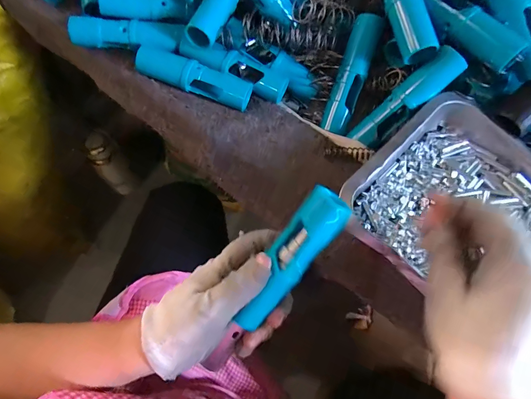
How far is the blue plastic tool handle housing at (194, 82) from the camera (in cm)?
34.5
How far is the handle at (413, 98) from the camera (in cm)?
32.7
